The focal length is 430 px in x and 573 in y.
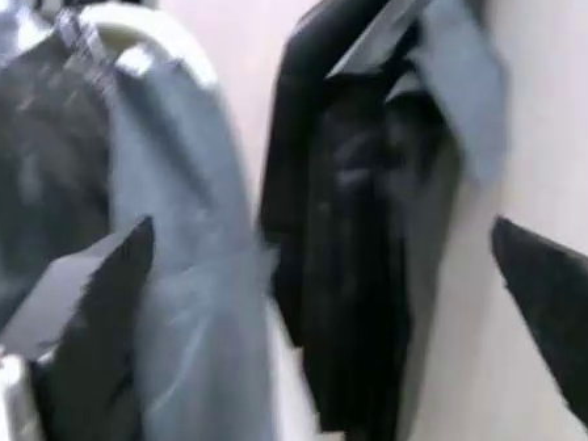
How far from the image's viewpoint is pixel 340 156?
1.271 feet

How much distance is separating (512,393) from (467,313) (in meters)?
0.062

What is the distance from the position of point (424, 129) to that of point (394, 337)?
0.418 ft

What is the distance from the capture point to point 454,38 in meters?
0.328

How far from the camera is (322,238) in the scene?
15.98 inches

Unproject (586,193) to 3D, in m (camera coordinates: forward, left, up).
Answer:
(0.342, -0.228, 0.016)

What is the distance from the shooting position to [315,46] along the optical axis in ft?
1.367

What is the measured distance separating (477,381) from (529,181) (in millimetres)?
143

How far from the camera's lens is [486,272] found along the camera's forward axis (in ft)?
1.302

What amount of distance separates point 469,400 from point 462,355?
0.032 meters

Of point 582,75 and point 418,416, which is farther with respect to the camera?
point 418,416

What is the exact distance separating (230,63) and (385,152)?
38.2 centimetres

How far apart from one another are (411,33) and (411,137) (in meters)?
0.060

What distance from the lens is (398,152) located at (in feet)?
1.125

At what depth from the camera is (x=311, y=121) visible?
1.379 feet

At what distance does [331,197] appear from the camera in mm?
395

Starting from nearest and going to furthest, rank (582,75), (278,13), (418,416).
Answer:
(582,75), (418,416), (278,13)

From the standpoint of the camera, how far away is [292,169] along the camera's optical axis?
0.435 metres

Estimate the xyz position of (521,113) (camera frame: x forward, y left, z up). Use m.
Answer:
(0.374, -0.194, 0.069)

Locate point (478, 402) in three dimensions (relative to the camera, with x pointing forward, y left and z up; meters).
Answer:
(0.403, -0.171, -0.127)

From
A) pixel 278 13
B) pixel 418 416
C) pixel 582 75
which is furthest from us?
pixel 278 13

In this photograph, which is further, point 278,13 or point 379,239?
point 278,13
